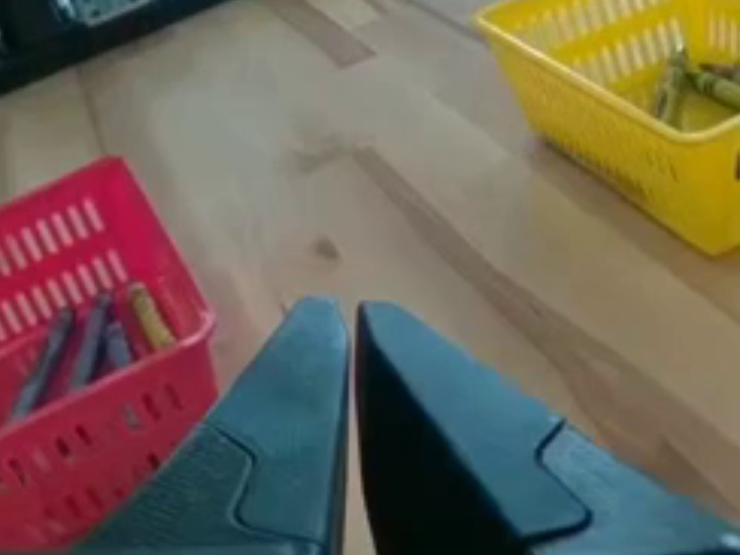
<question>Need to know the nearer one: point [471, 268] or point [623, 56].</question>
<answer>point [471, 268]</answer>
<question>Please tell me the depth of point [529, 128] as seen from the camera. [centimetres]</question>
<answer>44.1</answer>
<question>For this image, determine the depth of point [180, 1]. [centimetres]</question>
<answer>70.2</answer>
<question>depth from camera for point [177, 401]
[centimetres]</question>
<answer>29.4</answer>
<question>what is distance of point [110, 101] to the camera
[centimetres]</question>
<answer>61.2</answer>
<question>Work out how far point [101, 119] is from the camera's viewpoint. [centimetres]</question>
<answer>59.1</answer>
